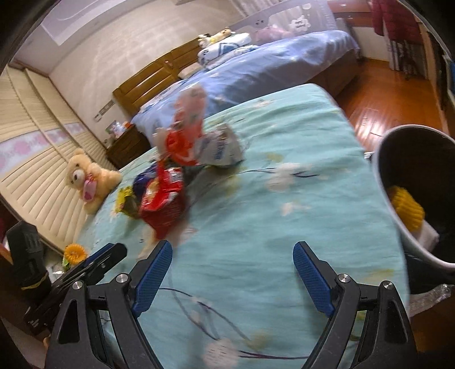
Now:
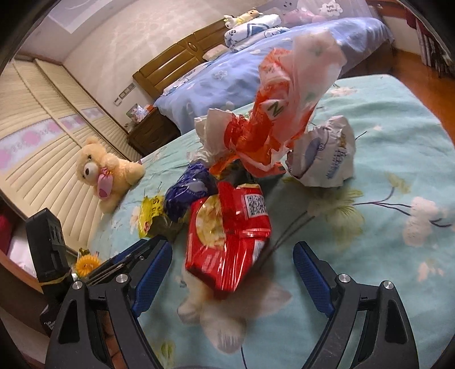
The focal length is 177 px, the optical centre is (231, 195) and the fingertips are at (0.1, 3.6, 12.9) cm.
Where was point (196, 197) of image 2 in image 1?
[149, 180]
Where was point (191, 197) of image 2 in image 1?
[147, 180]
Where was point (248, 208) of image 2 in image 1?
[171, 178]
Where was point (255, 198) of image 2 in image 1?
[176, 173]
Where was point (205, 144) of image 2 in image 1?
[156, 150]
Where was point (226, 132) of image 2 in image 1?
[166, 141]
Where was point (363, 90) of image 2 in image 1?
[279, 100]
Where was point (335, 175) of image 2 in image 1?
[222, 157]
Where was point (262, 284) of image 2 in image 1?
[182, 225]
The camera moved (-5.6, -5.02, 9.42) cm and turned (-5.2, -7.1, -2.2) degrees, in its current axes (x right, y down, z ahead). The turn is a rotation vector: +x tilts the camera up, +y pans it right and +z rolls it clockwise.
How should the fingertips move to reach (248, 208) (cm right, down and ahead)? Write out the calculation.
Same point in image 1: (171, 178)
Lens distortion: too large to triangulate
Depth by eye: about 11.3 cm
Right of the camera = (x - centre x) * depth / focal length = (248 - 231) * 11.3 / 177 = 1.1 cm
Down from the camera = (y - centre y) * depth / focal length = (208 - 195) * 11.3 / 177 = 0.8 cm
Offset = (right, down, depth) - fingertips = (1.1, 0.8, 11.3) - (0.1, 3.6, 12.9) = (1.0, -2.8, -1.6) cm
Between the fingers? no
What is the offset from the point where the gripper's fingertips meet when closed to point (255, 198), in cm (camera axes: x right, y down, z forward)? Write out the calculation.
Same point in image 1: (176, 173)
Lens distortion: too large to triangulate
Depth by eye: about 11.7 cm
Right of the camera = (x - centre x) * depth / focal length = (255 - 231) * 11.7 / 177 = 1.6 cm
Down from the camera = (y - centre y) * depth / focal length = (198 - 195) * 11.7 / 177 = 0.2 cm
Offset = (right, down, depth) - fingertips = (1.6, 0.2, 11.7) - (0.1, 3.6, 12.9) = (1.5, -3.4, -1.2) cm
Between the fingers? no
